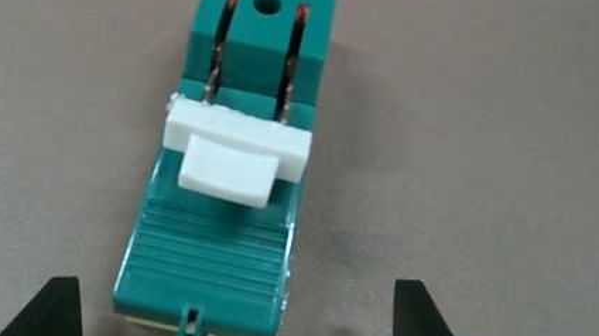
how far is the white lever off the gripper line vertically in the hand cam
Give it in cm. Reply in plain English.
Move 5.2 cm up.

